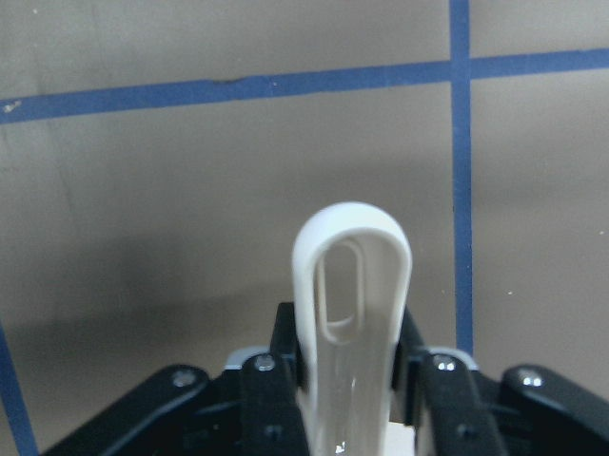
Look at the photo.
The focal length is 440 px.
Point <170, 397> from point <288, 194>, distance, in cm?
12.9 cm

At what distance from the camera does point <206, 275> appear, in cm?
21.2 cm

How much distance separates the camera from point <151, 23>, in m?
0.190 m

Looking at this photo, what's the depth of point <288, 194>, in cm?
21.0 cm

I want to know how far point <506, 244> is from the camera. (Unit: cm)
22.9 cm

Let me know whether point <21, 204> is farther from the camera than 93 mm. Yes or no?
yes

